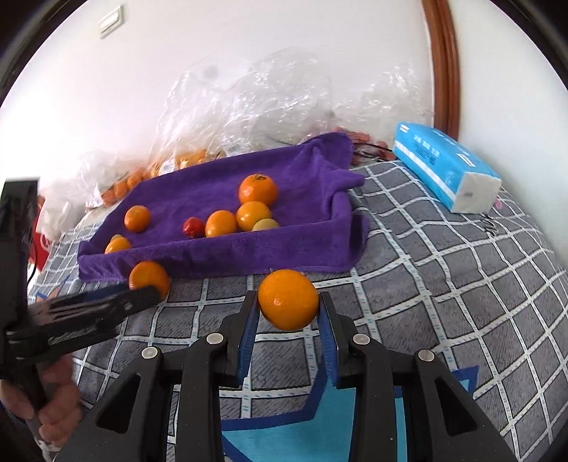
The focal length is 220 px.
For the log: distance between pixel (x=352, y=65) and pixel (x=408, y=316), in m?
It's about 0.49 m.
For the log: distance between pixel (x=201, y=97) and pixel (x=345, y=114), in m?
It's about 0.29 m.
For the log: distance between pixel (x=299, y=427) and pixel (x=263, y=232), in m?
It's about 0.14 m.
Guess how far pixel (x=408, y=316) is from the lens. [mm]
Roughly 123 mm from the viewpoint.
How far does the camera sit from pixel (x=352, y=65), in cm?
Roughly 34 cm from the viewpoint.
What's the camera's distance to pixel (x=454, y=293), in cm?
13 cm or so.
